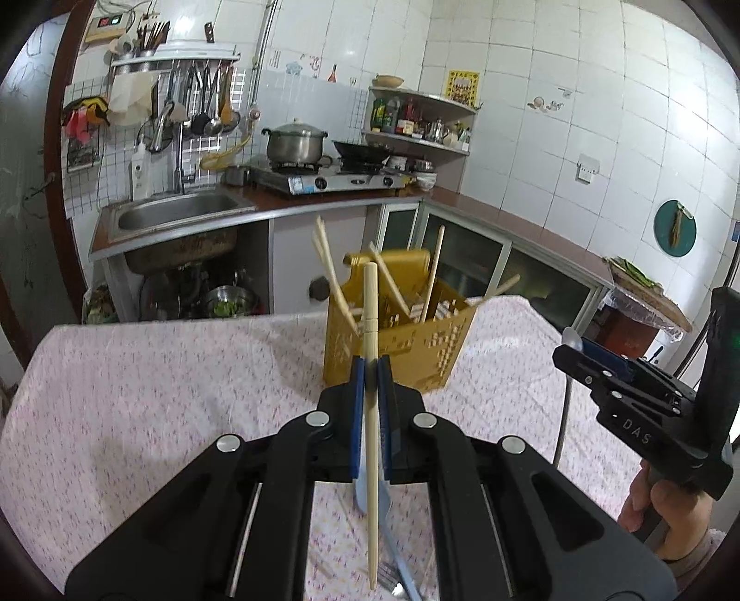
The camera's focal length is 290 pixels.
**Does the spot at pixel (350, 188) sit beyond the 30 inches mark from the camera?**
yes

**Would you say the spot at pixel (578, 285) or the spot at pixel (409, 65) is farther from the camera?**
spot at pixel (409, 65)

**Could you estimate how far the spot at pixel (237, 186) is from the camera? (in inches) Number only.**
45.6

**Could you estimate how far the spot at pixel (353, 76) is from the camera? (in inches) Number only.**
55.5

